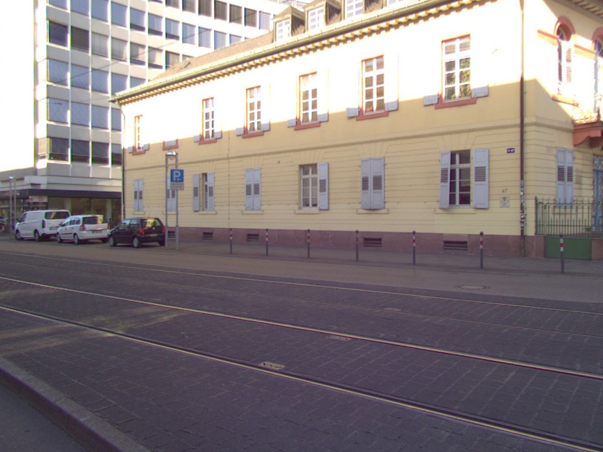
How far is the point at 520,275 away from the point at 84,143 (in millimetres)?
40145

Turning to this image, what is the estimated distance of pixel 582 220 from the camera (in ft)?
54.0

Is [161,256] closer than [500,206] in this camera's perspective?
No

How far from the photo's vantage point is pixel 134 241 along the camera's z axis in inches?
898

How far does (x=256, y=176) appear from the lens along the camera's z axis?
23189 mm

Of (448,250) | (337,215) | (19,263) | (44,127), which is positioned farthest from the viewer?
(44,127)

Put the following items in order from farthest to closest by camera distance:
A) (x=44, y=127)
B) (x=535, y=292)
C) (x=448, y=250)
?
1. (x=44, y=127)
2. (x=448, y=250)
3. (x=535, y=292)

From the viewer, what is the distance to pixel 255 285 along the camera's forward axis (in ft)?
31.3

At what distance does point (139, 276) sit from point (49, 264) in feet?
16.5

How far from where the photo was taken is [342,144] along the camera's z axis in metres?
19.7

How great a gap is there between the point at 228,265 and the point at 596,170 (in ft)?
46.1

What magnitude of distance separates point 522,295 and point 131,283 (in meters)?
7.54

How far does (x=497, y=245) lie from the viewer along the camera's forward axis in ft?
51.3

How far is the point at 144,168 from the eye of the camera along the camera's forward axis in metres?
29.6

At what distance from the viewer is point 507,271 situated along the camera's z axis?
12186 millimetres

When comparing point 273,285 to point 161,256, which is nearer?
point 273,285

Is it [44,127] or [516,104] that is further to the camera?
[44,127]

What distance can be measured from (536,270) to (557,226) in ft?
14.1

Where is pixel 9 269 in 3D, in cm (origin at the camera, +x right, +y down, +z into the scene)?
(-786, 112, 1293)

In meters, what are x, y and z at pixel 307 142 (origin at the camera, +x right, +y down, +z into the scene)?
(0.29, -3.69, 20.98)

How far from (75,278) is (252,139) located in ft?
46.0

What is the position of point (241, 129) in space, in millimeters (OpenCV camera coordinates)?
(-3010, -4793, 23751)

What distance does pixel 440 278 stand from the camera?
10976 mm
